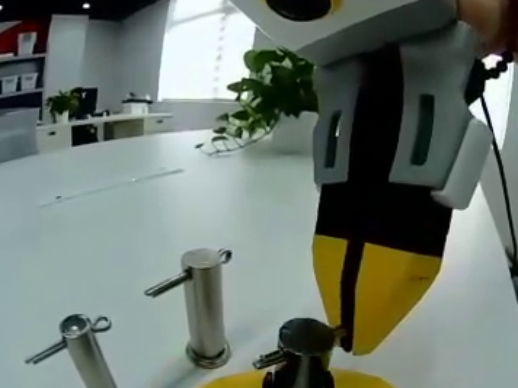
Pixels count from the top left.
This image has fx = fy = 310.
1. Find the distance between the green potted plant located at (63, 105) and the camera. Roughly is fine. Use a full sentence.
In camera coordinates, the green potted plant located at (63, 105) has a depth of 2294 mm.
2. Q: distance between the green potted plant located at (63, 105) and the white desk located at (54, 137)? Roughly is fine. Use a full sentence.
The direct distance between the green potted plant located at (63, 105) and the white desk located at (54, 137) works out to 569 mm.
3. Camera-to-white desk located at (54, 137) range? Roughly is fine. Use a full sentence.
The camera's distance to the white desk located at (54, 137) comes out to 2042 mm.
